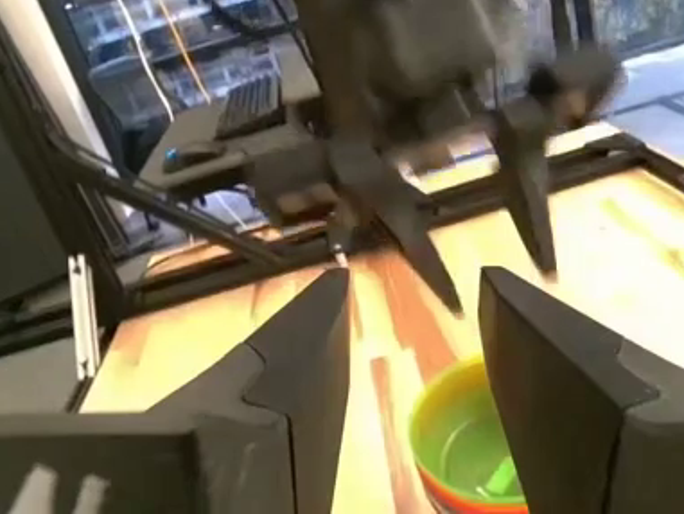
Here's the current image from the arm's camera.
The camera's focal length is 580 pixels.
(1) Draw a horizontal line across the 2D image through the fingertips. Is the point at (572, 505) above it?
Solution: no
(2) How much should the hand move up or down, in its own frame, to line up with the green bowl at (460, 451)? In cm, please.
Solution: down by 24.2
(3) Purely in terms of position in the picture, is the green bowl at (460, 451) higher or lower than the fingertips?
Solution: lower
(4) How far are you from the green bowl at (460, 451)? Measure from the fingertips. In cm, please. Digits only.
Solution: 32.1
